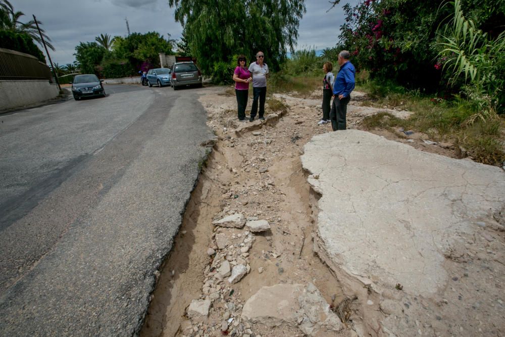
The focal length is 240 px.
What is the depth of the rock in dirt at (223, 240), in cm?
268.0
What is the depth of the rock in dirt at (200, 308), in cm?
193.8
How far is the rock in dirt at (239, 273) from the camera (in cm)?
230.3
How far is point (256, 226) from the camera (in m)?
2.766
